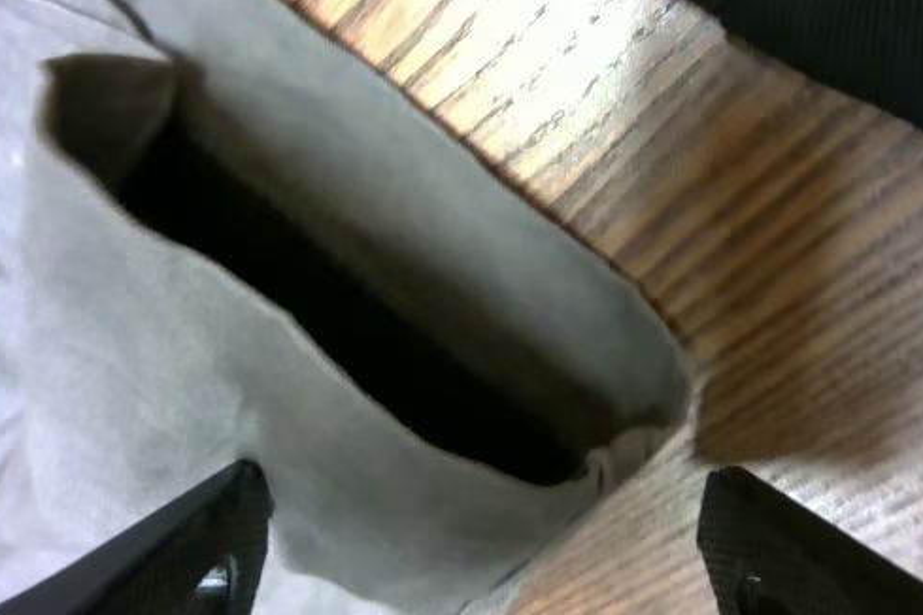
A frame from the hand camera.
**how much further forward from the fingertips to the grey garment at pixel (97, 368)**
The axial distance from the jaws to the grey garment at pixel (97, 368) is 1.9 cm.

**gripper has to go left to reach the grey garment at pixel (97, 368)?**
yes

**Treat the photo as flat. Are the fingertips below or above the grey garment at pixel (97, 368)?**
The fingertips appear below the grey garment at pixel (97, 368) in the photo.

